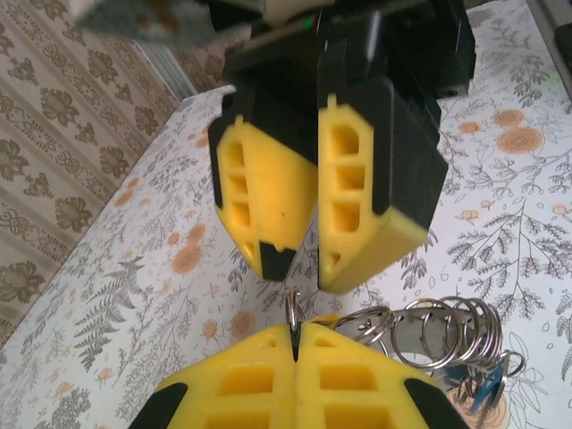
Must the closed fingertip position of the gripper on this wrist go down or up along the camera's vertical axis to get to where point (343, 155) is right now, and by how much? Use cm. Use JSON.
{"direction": "up", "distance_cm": 5.4}

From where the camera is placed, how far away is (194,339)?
35.7cm

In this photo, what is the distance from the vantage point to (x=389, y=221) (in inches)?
3.91

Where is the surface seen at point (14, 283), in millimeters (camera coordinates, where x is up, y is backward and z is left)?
(-108, -541, 431)

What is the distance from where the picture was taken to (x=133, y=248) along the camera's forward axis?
1.683 feet

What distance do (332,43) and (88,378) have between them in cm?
43.0

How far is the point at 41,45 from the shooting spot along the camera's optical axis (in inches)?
24.04

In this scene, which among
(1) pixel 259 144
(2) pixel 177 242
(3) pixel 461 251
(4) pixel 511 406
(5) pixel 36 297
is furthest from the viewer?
(5) pixel 36 297

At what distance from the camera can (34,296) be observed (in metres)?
0.56

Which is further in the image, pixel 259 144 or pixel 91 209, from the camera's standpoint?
pixel 91 209

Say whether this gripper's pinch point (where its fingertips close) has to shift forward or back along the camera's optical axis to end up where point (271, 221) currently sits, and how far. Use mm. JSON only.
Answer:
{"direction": "forward", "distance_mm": 45}

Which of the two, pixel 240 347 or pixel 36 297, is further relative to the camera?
pixel 36 297

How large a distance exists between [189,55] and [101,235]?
19.35 inches

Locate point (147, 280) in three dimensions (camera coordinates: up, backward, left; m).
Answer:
(-0.085, -0.451, 0.184)

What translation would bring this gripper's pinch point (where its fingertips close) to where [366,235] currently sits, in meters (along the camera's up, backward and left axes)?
(0.028, -0.010, -0.021)

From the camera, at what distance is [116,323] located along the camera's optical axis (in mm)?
422

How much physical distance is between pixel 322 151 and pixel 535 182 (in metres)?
0.29

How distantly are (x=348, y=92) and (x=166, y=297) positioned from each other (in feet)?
1.24

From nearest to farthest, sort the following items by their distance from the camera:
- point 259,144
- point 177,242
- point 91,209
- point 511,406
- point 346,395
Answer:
point 346,395 < point 259,144 < point 511,406 < point 177,242 < point 91,209

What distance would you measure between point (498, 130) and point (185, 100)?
0.70 meters

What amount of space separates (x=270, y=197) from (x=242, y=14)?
0.07 m

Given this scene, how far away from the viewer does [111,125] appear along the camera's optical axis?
2.360 ft

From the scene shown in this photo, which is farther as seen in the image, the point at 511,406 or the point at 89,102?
the point at 89,102

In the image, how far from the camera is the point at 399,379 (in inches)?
2.52

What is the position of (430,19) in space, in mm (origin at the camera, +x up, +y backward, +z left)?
(62, -109, -45)

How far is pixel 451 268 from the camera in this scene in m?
0.29

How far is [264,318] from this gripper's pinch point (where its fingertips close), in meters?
0.26
